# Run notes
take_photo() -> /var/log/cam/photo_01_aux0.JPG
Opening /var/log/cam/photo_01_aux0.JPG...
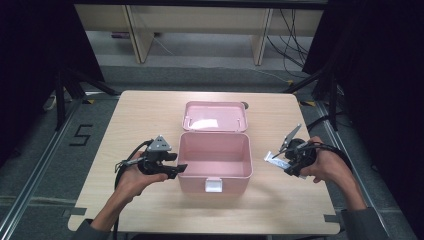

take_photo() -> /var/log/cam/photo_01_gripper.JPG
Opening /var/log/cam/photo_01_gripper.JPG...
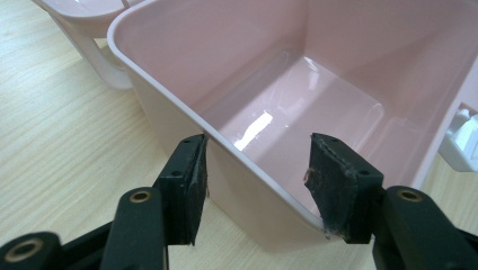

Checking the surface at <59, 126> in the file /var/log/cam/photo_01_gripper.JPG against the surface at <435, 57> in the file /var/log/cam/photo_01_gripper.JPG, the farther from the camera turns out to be the surface at <59, 126> in the file /var/log/cam/photo_01_gripper.JPG.
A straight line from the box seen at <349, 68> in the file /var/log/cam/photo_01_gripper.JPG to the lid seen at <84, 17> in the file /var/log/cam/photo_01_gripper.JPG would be 253 millimetres long.
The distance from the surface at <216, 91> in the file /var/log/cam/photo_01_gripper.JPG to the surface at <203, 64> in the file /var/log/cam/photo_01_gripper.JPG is 45 millimetres.
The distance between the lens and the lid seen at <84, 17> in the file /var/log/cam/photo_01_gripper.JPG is 126 millimetres.
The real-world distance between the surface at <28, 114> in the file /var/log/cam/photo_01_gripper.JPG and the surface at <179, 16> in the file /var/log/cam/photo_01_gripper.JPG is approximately 201 millimetres.
